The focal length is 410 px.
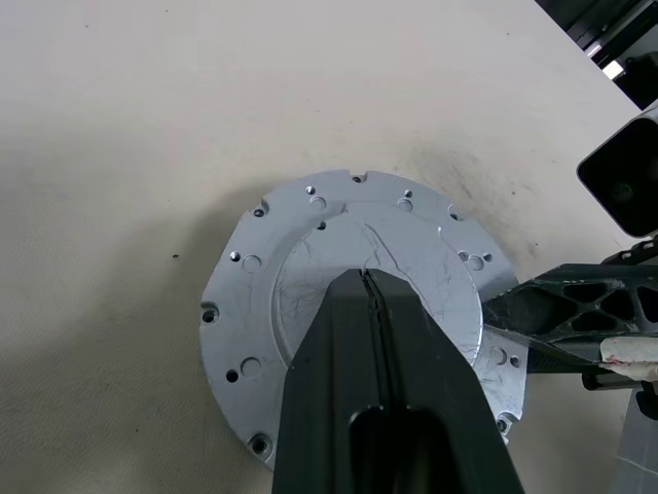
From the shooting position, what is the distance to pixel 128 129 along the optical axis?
0.142 meters

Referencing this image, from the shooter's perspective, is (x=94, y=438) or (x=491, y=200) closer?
(x=94, y=438)

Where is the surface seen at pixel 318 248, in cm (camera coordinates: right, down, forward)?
(-0.2, -0.1, 11.1)

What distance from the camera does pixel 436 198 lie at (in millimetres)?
135

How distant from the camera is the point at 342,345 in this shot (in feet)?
0.211

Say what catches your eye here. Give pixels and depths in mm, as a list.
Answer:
- lid (309, 247): 111 mm

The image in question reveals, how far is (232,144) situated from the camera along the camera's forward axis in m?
0.161

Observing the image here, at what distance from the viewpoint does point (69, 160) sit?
0.420 feet

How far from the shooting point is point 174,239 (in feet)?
0.431

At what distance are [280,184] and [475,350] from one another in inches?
3.83

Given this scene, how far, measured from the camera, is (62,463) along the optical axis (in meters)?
0.095

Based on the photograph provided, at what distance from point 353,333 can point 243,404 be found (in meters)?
0.042

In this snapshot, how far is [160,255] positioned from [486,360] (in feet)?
0.333

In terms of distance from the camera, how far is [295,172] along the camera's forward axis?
0.171 meters

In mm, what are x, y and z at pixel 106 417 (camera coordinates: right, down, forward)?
(-56, 42, 102)

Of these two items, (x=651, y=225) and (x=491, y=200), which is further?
(x=491, y=200)

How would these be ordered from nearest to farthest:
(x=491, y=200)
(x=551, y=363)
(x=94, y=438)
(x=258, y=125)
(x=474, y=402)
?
(x=474, y=402), (x=94, y=438), (x=551, y=363), (x=258, y=125), (x=491, y=200)

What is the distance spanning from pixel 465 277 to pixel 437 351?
57 millimetres
